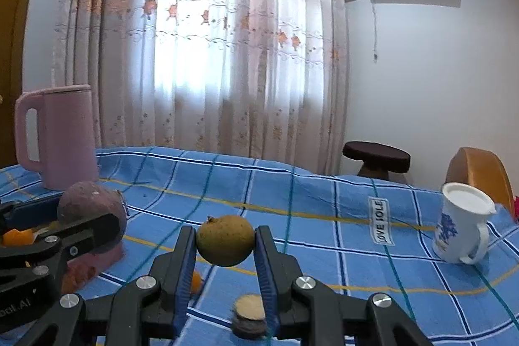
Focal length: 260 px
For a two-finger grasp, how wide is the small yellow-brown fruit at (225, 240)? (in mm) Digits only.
26
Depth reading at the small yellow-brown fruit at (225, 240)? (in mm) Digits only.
108
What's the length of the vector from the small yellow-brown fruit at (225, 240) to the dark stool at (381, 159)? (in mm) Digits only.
1994
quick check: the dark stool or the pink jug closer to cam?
pink jug
